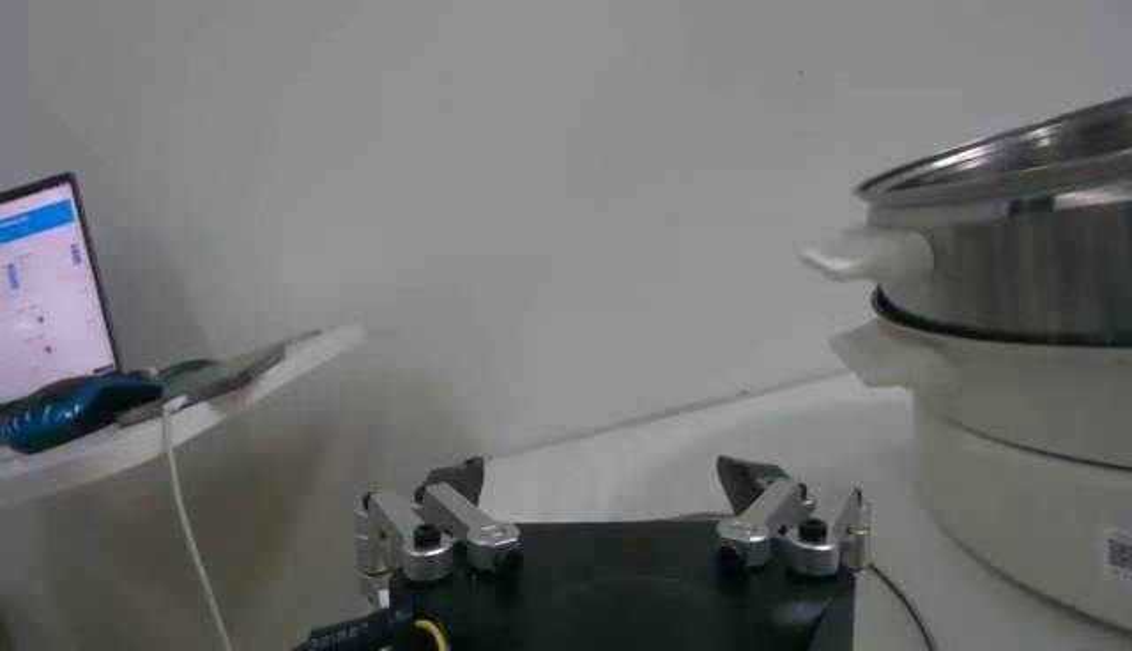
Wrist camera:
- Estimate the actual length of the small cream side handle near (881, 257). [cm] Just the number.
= 7.1
